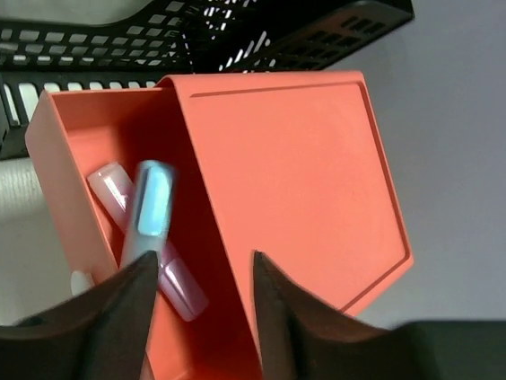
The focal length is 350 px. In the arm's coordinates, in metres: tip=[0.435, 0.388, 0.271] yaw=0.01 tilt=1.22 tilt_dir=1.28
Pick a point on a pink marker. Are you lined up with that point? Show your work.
Pink marker: at (112, 184)
Spot straight below the gripper: (53, 281)
Gap right in the image ~ -0.011 m (measured in the arm's xy plane; from this camera angle, the point appears right of the landing spot)
Gap up in the image ~ 0.052 m
Image right, in the arm's axes = (cos(yaw), sin(yaw)) = (cos(0.01), sin(0.01)) = (1.000, 0.010)
Image up, in the arm's axes = (-sin(yaw), cos(yaw)) = (-0.010, 1.000)
Move = gap right * image right + gap up * image up = -0.011 * (1.000, 0.010) + 0.052 * (-0.010, 1.000) = (-0.012, 0.052) m
New position = tip + move = (0.435, 0.388) + (-0.012, 0.052) = (0.423, 0.440) m
Length of the move = sqrt((-0.012)**2 + 0.052**2) = 0.053 m
Lined up (within 0.02 m)? 0.053 >= 0.02, so no
